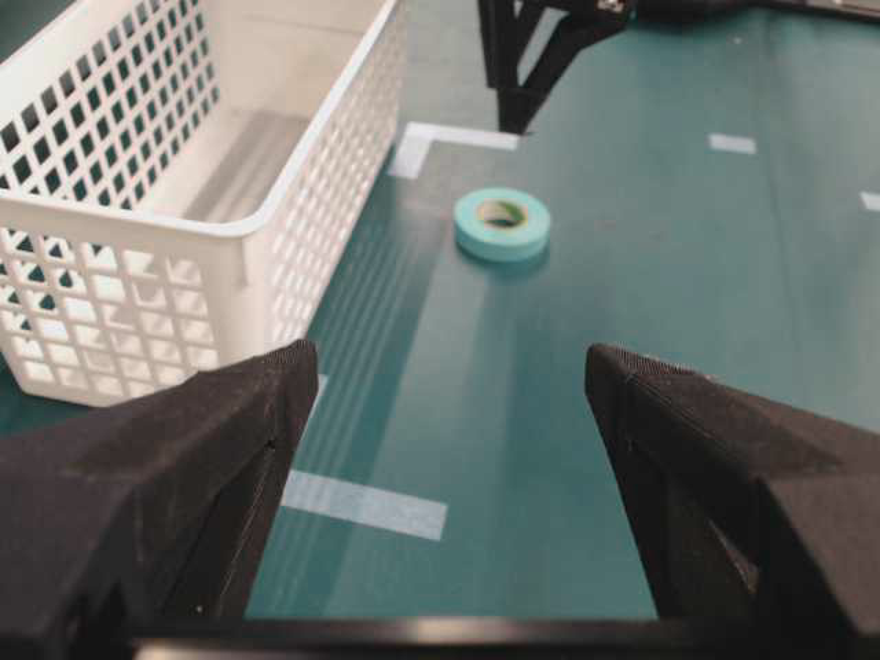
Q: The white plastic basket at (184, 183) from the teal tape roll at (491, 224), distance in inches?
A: 6.9 inches.
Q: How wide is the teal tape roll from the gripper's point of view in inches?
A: 2.1 inches.
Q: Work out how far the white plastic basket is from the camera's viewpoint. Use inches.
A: 19.4 inches.
